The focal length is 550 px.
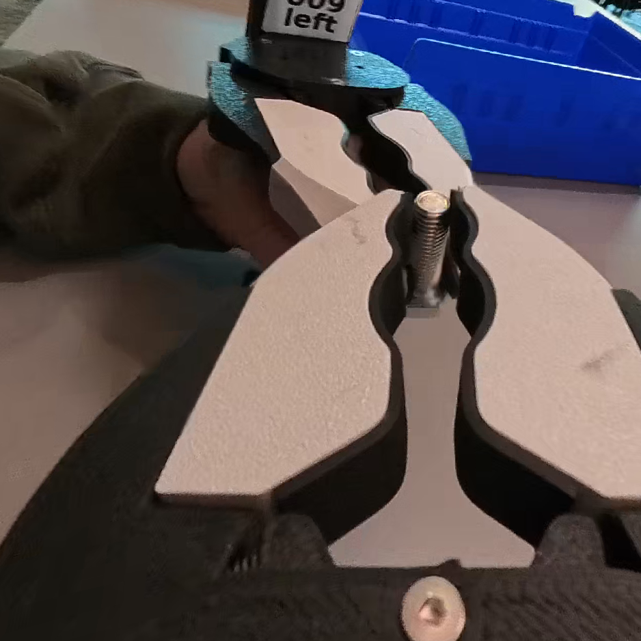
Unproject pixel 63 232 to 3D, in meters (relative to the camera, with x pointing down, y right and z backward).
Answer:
(-0.044, -0.111, -0.275)

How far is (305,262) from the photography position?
0.337 ft

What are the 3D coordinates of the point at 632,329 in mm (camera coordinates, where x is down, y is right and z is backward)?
(1, 49, -80)

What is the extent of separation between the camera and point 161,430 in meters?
0.080

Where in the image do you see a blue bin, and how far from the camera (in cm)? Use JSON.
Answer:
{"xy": [542, 99], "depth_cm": 36.1}

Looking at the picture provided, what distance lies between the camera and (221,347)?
3.52 inches

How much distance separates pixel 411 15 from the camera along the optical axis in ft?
1.609

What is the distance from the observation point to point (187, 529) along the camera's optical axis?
6.9 centimetres

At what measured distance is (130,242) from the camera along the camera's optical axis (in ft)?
0.951

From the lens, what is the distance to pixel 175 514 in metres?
0.071

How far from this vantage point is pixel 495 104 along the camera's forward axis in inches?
14.27

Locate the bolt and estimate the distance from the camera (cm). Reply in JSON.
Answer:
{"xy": [432, 248], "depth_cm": 12.8}
